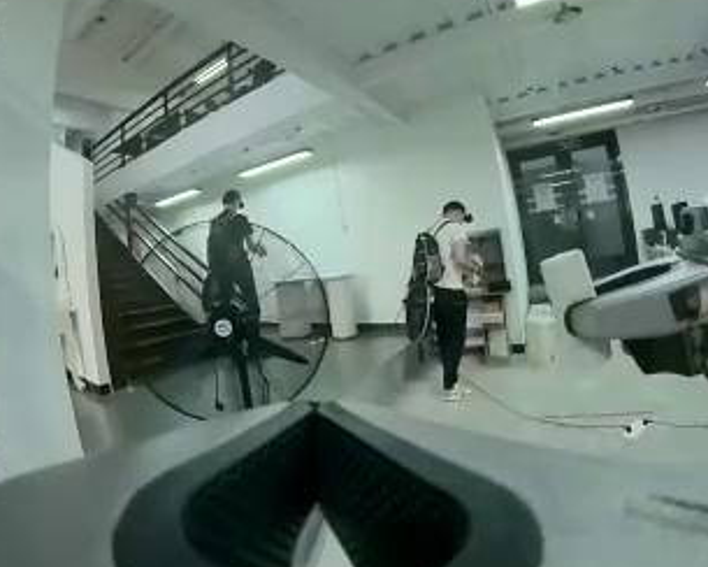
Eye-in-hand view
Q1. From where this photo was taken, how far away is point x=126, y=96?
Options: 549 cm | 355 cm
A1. 549 cm

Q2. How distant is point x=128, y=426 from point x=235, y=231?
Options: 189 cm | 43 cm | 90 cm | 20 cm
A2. 189 cm

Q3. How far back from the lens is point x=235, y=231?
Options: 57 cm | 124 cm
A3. 124 cm

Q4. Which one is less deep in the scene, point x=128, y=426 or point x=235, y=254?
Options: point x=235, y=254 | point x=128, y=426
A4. point x=235, y=254

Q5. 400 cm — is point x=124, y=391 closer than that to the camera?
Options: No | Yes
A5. Yes

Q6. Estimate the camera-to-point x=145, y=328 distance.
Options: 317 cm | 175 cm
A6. 317 cm

